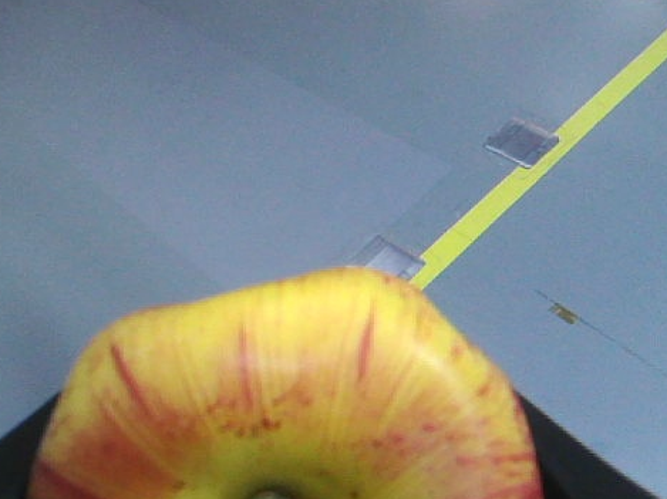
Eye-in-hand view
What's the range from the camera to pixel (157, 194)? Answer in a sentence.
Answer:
Pixel (157, 194) is at a depth of 1568 millimeters.
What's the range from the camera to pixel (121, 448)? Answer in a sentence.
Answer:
Pixel (121, 448) is at a depth of 83 millimeters.
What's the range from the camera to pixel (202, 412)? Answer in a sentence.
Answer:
Pixel (202, 412) is at a depth of 83 millimeters.
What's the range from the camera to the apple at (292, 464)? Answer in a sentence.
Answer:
The apple at (292, 464) is at a depth of 86 millimeters.
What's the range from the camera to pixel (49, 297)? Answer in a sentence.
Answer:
Pixel (49, 297) is at a depth of 1401 millimeters.
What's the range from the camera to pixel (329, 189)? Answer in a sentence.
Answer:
Pixel (329, 189) is at a depth of 1525 millimeters.
